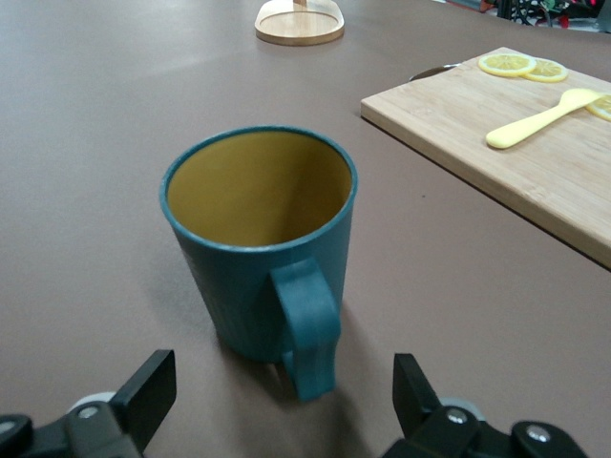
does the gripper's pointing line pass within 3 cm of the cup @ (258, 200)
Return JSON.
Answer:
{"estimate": false}
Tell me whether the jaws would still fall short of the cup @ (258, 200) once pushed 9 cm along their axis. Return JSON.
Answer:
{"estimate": false}
